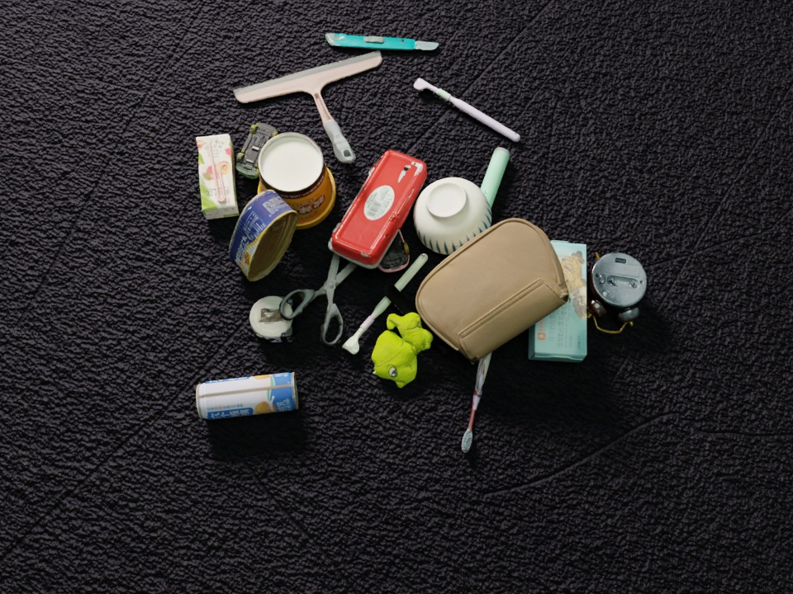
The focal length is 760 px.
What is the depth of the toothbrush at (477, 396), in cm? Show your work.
Edge pixels: (486, 355), (464, 453)
Physical size across the line of sight ≈ 14.4 cm
Apparent size = √((486 - 464)² + (453 - 355)²) = 100 px
Distance = focal length · physical size / apparent size = 760 · 14.4 / 100 = 109.4 cm
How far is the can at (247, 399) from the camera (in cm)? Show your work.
Edge pixels: (195, 401), (296, 390)
Physical size across the line of sight ≈ 14.1 cm
Apparent size = √((296 - 195)² + (401 - 390)²) = 102 px
Distance = focal length · physical size / apparent size = 760 · 14.1 / 102 = 105.1 cm
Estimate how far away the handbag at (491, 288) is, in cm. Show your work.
Edge pixels: (430, 329), (554, 247)
Physical size across the line of sight ≈ 20.7 cm
Apparent size = √((554 - 430)² + (329 - 247)²) = 149 px
Distance = focal length · physical size / apparent size = 760 · 20.7 / 149 = 105.6 cm
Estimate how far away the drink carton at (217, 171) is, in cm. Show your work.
Edge pixels: (213, 135), (220, 218)
Physical size across the line of sight ≈ 12.7 cm
Apparent size = √((220 - 213)² + (218 - 135)²) = 83 px
Distance = focal length · physical size / apparent size = 760 · 12.7 / 83 = 116.3 cm
